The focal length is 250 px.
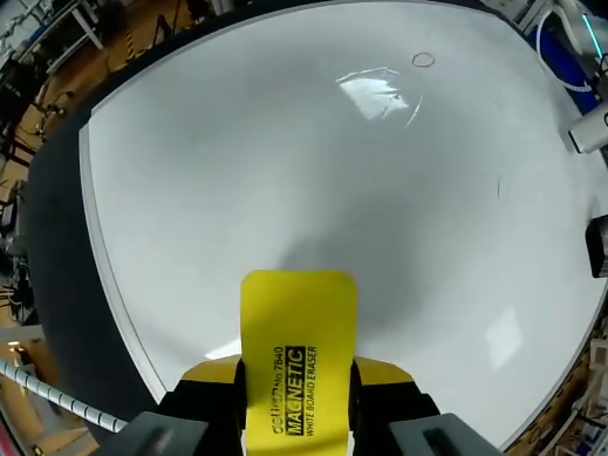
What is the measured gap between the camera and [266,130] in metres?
0.181

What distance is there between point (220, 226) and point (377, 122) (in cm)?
14.7

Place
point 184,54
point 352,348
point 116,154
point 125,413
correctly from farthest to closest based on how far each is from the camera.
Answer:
point 184,54 > point 116,154 > point 125,413 > point 352,348

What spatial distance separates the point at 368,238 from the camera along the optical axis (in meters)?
0.163

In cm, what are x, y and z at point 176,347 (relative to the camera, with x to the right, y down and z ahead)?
(-9.2, 8.4, 14.6)

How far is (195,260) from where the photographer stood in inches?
6.27

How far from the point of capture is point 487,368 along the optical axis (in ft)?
0.460

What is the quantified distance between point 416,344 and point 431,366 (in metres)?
0.025

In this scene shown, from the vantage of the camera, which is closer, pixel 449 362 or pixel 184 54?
pixel 449 362

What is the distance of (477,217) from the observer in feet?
0.550

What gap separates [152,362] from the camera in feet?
0.466

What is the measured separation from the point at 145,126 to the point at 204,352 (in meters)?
0.207

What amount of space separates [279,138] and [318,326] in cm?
14.1

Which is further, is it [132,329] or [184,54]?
[184,54]

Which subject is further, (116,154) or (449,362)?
(116,154)

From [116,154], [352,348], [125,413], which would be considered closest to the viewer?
[352,348]

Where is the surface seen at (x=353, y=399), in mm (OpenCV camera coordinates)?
(20, 65, 77)

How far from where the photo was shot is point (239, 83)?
0.193 metres

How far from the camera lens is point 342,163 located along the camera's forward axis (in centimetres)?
17.5

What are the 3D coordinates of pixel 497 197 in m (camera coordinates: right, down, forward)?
(0.174, -0.033, 0.172)

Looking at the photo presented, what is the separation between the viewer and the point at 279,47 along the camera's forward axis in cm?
20.6

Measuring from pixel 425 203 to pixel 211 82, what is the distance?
21.6 centimetres

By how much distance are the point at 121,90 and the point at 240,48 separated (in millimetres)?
152
